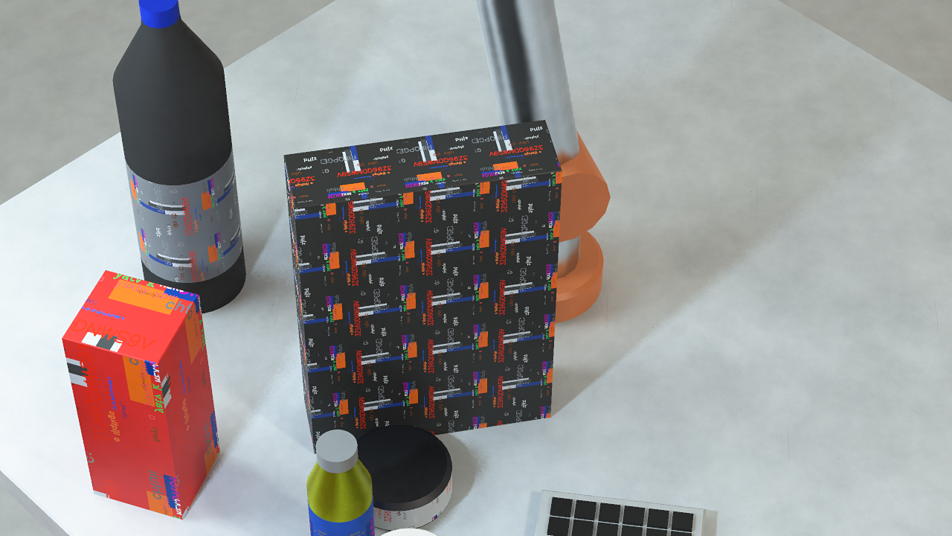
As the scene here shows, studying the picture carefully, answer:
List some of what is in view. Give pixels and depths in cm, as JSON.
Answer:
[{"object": "box", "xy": [427, 279], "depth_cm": 160.0}]

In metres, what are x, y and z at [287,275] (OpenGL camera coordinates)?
(-0.164, -0.007, -1.859)

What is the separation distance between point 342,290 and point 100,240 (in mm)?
380

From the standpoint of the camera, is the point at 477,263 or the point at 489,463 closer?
the point at 477,263

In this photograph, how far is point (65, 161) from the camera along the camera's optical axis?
122.10 inches

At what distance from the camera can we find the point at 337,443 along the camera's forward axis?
1.543 m

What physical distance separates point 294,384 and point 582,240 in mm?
280

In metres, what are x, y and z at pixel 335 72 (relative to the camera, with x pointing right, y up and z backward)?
(-0.135, 0.187, -2.042)

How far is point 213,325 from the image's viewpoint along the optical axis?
1819mm

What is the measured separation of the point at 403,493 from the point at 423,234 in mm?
220

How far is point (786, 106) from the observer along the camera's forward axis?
201.1 centimetres

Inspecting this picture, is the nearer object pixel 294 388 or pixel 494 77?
pixel 494 77

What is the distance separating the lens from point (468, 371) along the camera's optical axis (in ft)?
5.536

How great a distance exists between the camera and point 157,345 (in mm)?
1553

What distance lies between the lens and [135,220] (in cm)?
178.1

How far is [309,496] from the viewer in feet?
5.138

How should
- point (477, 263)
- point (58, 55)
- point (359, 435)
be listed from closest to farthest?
point (477, 263) < point (359, 435) < point (58, 55)

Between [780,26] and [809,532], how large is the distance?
612 millimetres
